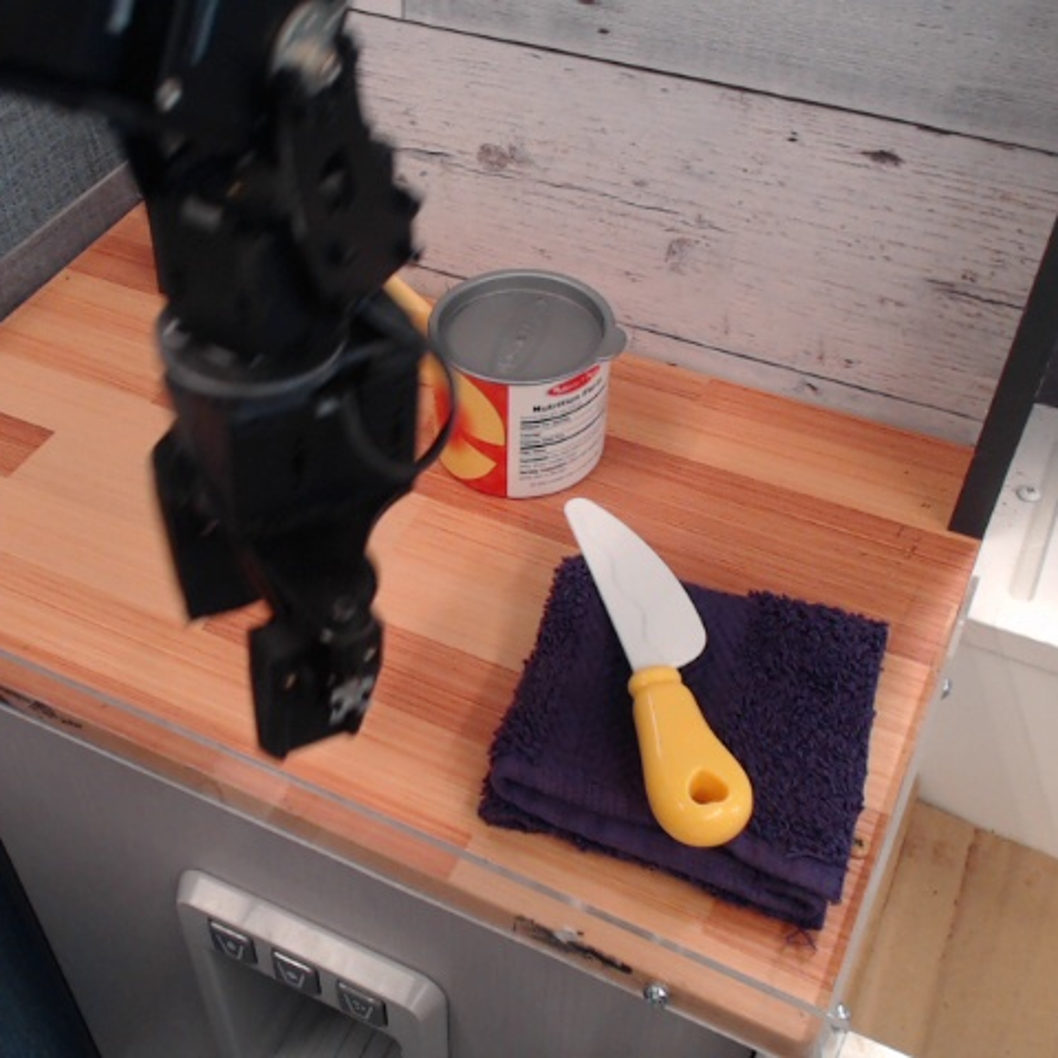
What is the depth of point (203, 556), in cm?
35.9
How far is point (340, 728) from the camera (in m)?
0.341
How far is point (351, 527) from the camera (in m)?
0.306
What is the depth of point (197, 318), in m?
0.274
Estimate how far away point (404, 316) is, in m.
0.292
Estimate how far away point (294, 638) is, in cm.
30.0
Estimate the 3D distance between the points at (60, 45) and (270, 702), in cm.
16.6
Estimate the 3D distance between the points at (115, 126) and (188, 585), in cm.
14.2
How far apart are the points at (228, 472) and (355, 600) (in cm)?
4.0
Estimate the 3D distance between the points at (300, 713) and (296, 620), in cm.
3.6
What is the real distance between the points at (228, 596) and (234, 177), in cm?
14.3
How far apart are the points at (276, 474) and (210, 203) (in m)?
0.065
